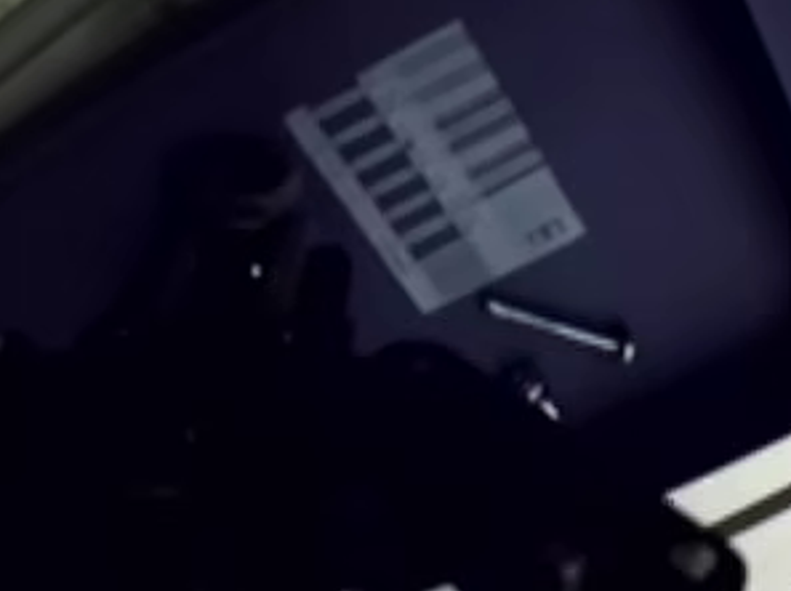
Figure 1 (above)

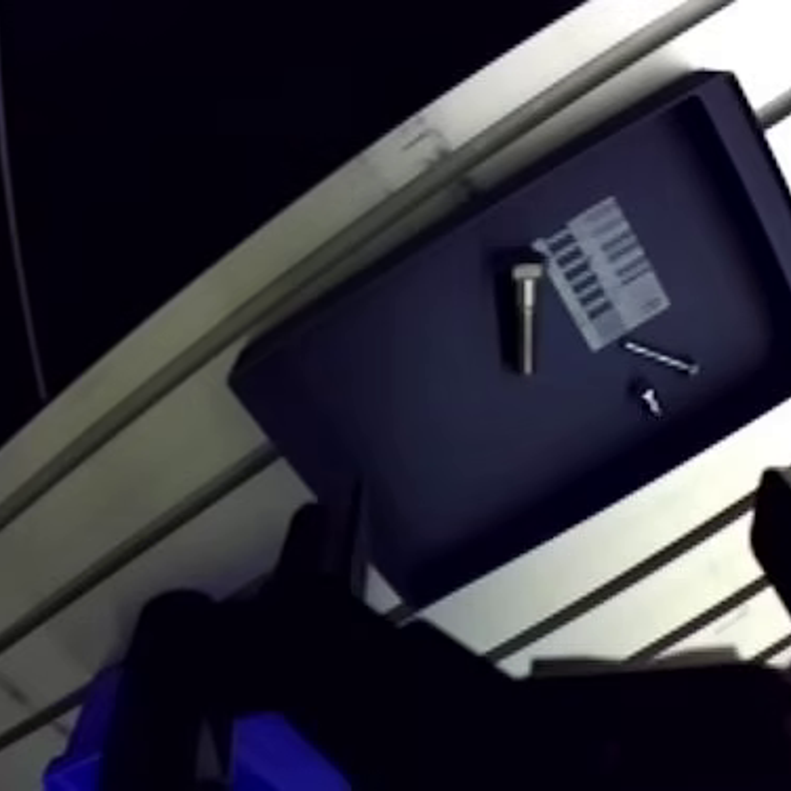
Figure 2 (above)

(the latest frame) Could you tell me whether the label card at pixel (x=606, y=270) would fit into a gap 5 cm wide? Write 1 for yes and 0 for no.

1

